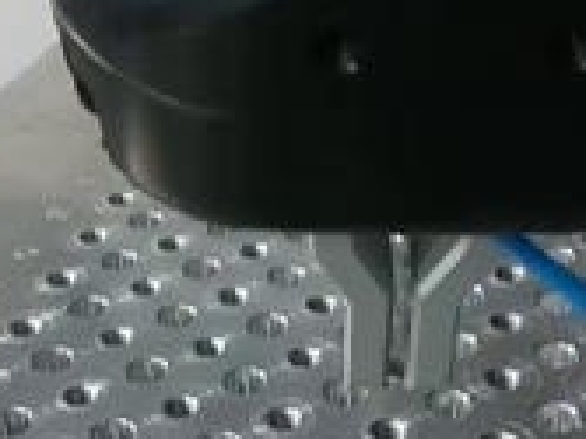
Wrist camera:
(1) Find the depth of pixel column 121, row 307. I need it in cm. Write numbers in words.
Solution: twenty-three centimetres
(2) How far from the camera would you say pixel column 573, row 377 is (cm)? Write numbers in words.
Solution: twenty-one centimetres
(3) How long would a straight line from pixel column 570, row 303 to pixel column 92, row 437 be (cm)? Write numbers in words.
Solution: eleven centimetres
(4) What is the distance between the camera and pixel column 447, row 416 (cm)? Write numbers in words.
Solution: twenty centimetres
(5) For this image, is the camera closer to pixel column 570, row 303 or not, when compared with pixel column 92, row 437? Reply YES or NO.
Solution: NO
